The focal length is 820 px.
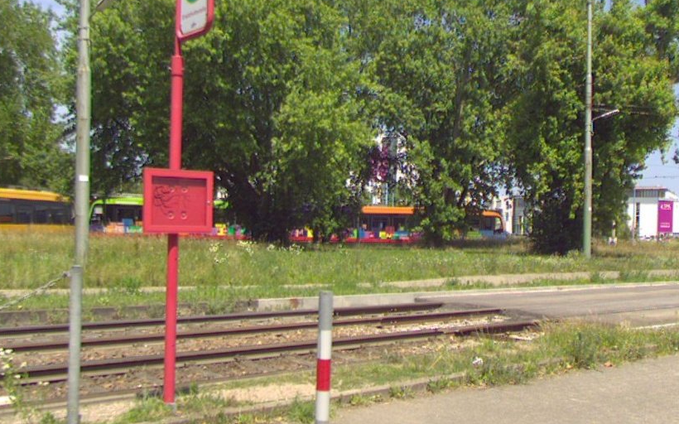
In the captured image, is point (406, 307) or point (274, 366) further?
point (406, 307)

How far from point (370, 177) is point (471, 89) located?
18.4 m

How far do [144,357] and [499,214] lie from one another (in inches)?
2403

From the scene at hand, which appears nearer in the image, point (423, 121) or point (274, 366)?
point (274, 366)

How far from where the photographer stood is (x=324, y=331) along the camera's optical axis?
12308mm

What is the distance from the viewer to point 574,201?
1532 inches

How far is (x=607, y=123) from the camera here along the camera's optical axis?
37507 millimetres

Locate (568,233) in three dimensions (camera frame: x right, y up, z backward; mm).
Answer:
(10781, -958, -38431)

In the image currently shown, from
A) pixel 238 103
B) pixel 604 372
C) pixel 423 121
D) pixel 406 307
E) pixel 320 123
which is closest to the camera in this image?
pixel 604 372

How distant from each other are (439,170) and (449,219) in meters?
3.52

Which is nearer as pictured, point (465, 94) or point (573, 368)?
point (573, 368)

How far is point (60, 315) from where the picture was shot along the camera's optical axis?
38.8 ft

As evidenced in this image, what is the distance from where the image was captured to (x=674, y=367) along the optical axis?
29.3ft

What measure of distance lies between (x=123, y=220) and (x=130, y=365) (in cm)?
5429

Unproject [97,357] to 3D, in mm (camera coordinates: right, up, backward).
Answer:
(-2787, -1614, -9487)

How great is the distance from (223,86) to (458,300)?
69.4 feet

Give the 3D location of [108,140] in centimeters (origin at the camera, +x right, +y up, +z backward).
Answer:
(-1234, 366, -4434)

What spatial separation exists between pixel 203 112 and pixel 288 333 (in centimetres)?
2613

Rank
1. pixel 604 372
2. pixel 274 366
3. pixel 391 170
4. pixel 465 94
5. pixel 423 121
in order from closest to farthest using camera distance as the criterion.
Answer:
pixel 604 372, pixel 274 366, pixel 465 94, pixel 423 121, pixel 391 170

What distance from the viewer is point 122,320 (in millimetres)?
12383

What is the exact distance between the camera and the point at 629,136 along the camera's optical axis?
117 feet

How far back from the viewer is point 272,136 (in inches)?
1628

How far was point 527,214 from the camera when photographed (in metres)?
39.6
